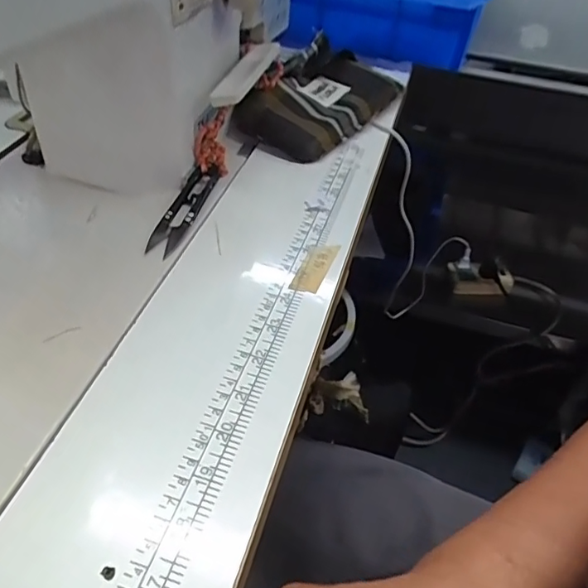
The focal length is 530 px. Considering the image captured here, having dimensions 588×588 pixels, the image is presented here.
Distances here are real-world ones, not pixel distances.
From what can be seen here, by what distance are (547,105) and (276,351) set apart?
60.4 centimetres

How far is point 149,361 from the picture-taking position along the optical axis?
29.2 cm

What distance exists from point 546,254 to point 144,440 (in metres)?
1.265

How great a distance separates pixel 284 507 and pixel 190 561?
19.4cm

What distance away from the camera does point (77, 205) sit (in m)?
0.386

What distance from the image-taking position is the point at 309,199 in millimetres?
412

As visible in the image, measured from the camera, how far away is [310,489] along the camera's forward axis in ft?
1.367

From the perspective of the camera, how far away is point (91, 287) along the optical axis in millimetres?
329

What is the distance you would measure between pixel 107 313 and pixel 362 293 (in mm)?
684

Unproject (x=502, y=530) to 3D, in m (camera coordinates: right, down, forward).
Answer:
(0.102, 0.115, 0.259)

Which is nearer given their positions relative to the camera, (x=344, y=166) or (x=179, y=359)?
(x=179, y=359)

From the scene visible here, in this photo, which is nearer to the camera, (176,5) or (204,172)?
(176,5)

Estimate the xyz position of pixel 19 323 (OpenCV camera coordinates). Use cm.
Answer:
(-15.9, 1.7, 30.6)

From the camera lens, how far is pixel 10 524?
0.742 ft

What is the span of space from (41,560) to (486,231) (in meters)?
1.197

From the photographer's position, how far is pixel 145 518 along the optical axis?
23.2cm

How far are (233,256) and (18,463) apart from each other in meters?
0.172

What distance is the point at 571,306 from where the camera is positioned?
1044 millimetres

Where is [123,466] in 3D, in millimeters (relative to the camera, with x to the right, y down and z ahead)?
(-80, 81, 248)

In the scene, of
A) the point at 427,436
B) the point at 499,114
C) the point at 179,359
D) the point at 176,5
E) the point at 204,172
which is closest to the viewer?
the point at 179,359

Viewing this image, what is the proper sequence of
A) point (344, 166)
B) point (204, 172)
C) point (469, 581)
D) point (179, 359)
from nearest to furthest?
point (469, 581)
point (179, 359)
point (204, 172)
point (344, 166)

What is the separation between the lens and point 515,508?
0.901 feet
